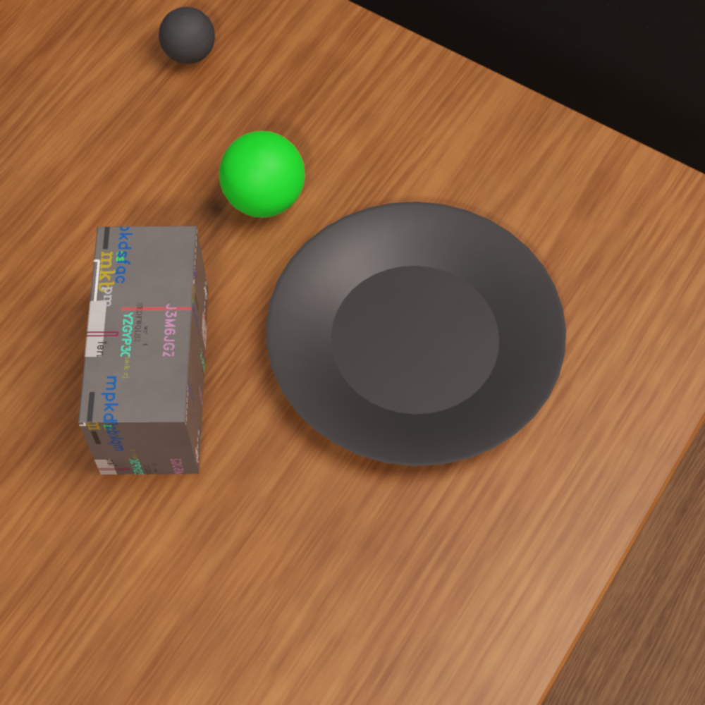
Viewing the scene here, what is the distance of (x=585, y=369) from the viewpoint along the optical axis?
88.4 centimetres

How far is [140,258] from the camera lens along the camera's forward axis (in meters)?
0.83

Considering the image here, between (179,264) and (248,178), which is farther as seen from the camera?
(248,178)

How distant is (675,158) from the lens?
1444 mm

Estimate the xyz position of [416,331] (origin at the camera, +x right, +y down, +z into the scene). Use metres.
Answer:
(0.041, -0.013, 0.892)

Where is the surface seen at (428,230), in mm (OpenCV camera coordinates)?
(50, -80, 917)

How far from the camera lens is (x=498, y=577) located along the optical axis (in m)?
0.82

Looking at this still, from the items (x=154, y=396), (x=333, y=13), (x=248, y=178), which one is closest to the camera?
(x=154, y=396)

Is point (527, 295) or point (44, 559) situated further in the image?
point (527, 295)

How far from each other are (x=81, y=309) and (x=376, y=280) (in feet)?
0.63

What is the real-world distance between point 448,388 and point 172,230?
0.20m

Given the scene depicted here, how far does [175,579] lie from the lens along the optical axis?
2.694 ft

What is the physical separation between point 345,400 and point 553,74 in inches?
27.48

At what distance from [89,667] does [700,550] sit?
0.87 meters

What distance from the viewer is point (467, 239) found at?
2.997 feet

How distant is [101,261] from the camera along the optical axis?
832mm

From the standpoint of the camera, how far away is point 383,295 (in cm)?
90.5

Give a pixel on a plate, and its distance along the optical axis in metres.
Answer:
(416, 333), 0.892 metres
